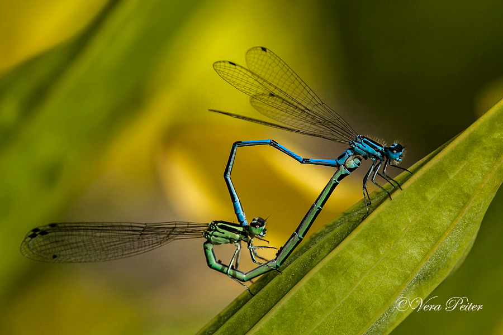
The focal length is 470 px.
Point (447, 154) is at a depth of 3.1cm.
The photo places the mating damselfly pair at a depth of 5.7cm.
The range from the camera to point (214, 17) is 6.2cm.
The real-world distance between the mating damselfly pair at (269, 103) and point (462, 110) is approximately 2.5cm.
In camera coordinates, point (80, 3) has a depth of 5.9cm.
